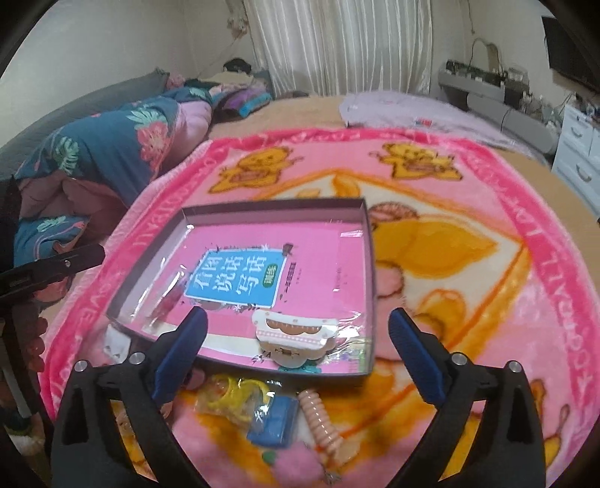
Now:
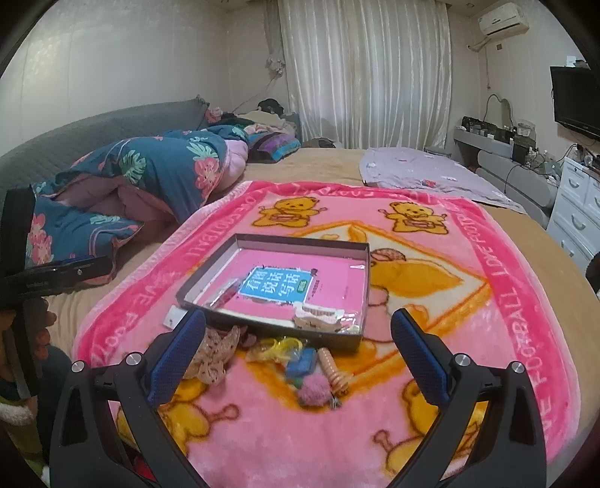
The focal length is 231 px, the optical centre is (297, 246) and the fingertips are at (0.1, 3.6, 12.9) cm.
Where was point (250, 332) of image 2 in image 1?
[195, 366]
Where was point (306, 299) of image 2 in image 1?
[277, 298]
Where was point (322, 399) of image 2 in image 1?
[309, 482]
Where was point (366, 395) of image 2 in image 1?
[380, 459]
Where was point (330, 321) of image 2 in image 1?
[315, 343]
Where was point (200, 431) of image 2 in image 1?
out of view
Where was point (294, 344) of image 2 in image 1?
[258, 392]
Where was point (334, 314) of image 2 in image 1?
[320, 329]
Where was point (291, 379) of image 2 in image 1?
[259, 448]
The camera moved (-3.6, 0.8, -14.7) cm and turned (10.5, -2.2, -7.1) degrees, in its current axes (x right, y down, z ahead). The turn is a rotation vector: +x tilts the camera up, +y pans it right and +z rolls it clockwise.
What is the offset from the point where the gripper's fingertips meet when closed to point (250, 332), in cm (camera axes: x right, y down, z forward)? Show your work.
Same point in image 1: (195, 366)
Lens distortion: too large to triangulate
Depth by eye ≈ 30.6 cm
Right of the camera ≈ -6.7 cm
Down from the camera ≈ 12.1 cm
From the fingertips = (right, down, depth) − fingertips = (-6.7, 12.1, 30.6) − (0.1, 3.6, 12.9) = (-6.8, 8.5, 17.7) cm
If I closed now, would that point be between the fingertips? no
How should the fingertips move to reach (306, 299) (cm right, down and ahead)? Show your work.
Same point in image 1: (277, 298)
Lens distortion: small
Corrected for the turn = (277, 298) rotated by (-10.5, 2.2, 7.1) degrees = (276, 342)
Disparity in y = 342 − 299 = 43 px
Pixels from centre = 342 − 246 = 96 px
Depth = (focal length × move down − pixels from centre × move ahead) ÷ disparity = (231 × 0.8 − 96 × (-14.7)) ÷ 43 = (184.8 − (-1411.2)) ÷ 43 = 1596 ÷ 43 = 37.1 cm
Right of the camera = (x − centre x) × depth ÷ focal length = (306 − 297) × 37.1 ÷ 231 = 1.4 cm
Down from the camera = (y − centre y) × depth ÷ focal length = (299 − 246) × 37.1 ÷ 231 = 8.5 cm
From the fingertips = (right, down, depth) − fingertips = (1.4, 8.5, 37.1) − (0.1, 3.6, 12.9) = (1.3, 4.9, 24.2) cm
If I closed now, would that point be between the fingertips? no
